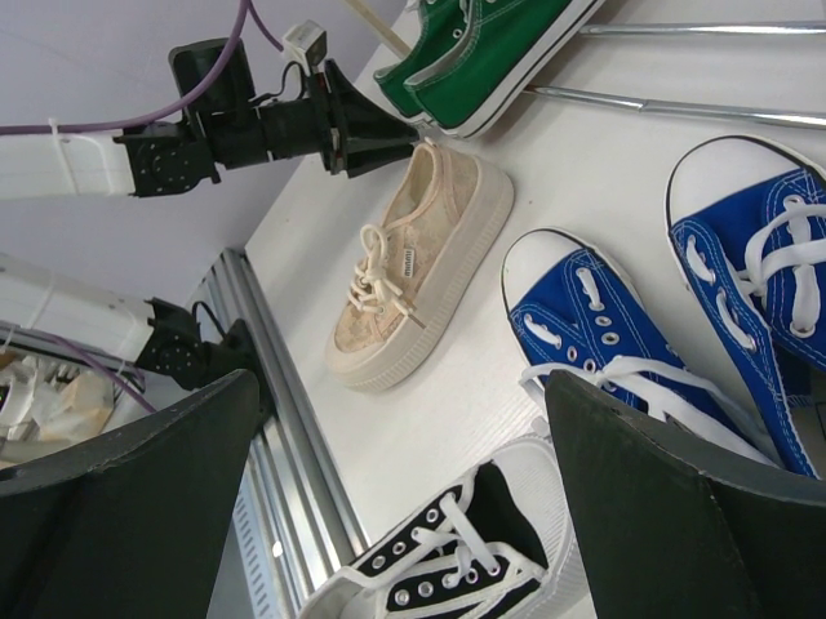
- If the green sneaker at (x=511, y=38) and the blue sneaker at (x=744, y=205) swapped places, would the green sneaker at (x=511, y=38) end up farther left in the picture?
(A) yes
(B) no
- B
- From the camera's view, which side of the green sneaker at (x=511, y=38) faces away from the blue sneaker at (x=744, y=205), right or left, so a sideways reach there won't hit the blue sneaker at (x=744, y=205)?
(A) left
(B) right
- A
